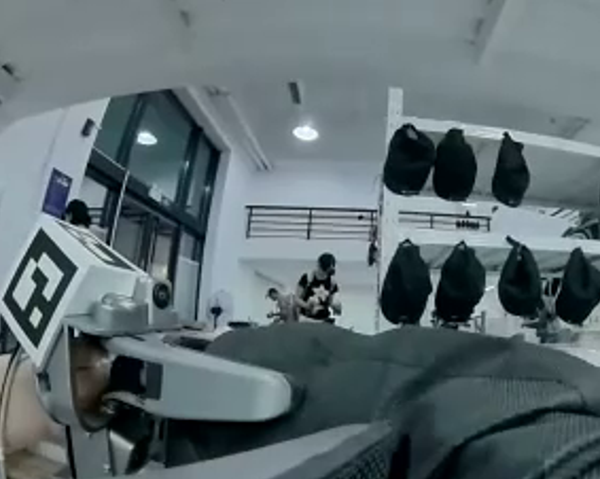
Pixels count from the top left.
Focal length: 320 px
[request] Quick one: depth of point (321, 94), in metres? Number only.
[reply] 5.315
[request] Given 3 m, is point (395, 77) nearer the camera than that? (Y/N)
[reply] Y.
